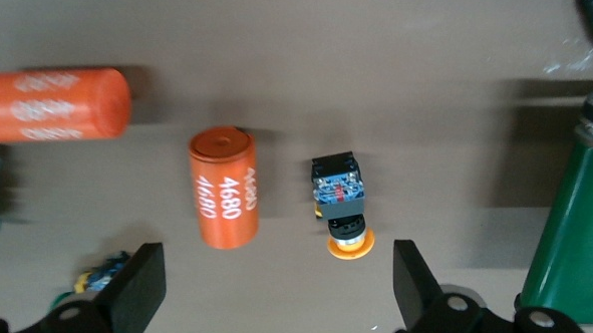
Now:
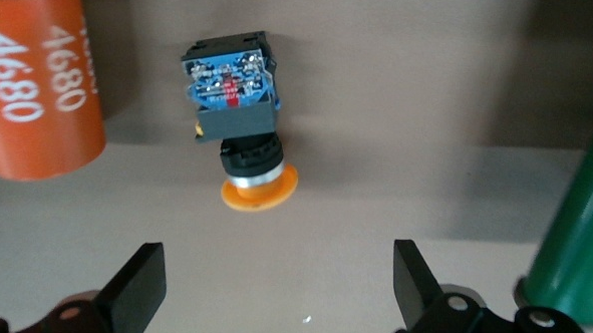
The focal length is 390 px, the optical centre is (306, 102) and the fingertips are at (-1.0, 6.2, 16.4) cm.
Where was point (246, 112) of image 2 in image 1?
[348, 203]
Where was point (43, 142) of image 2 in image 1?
[238, 228]
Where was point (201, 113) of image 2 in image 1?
[321, 205]
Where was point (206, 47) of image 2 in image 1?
[322, 167]
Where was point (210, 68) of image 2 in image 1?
[328, 182]
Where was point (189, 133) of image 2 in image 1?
[307, 210]
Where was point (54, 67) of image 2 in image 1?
[247, 188]
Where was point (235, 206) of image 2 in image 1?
[338, 256]
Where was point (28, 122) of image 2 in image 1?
[233, 218]
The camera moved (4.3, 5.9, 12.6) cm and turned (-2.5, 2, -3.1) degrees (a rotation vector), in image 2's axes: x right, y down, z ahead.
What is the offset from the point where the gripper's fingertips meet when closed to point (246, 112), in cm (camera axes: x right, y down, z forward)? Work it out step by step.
In image 1: (348, 203)
Lens distortion: small
Without the rotation = (348, 203) rotated by (2.5, -2, 3.1) degrees = (329, 186)
Disparity in x = 329 − 246 = 83 px
Pixels from centre = 329 − 306 = 23 px
Depth = (focal length × move right − pixels from centre × move ahead) / disparity = (390 × 4.3 − 23 × 12.6) / 83 = (1677 − 289.8) / 83 = 1387.2 / 83 = 16.7 cm
Right of the camera = (x − centre x) × depth / focal length = (246 − 306) × 16.7 / 390 = -2.6 cm
Down from the camera = (y − centre y) × depth / focal length = (112 − 102) × 16.7 / 390 = 0.4 cm
Offset = (right, down, depth) − fingertips = (-2.6, 0.4, 16.7) − (-1.0, 6.2, 16.4) = (-1.6, -5.8, 0.3) cm
Would closing now pinch that exact spot? no
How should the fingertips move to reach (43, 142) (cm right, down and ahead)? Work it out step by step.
In image 1: (238, 228)
Lens distortion: small
Without the rotation = (238, 228) rotated by (2.5, -2, 3.1) degrees = (219, 206)
Disparity in x = 219 − 43 = 176 px
Pixels from centre = 219 − 306 = -87 px
Depth = (focal length × move right − pixels from centre × move ahead) / disparity = (390 × 4.3 − (-87) × 12.6) / 176 = (1677 − (-1096.2)) / 176 = 2773.2 / 176 = 15.8 cm
Right of the camera ≈ -10.8 cm
Down from the camera ≈ 1.7 cm
Offset = (right, down, depth) − fingertips = (-10.8, 1.7, 15.8) − (-1.0, 6.2, 16.4) = (-9.8, -4.5, -0.6) cm
Would closing now pinch that exact spot? no
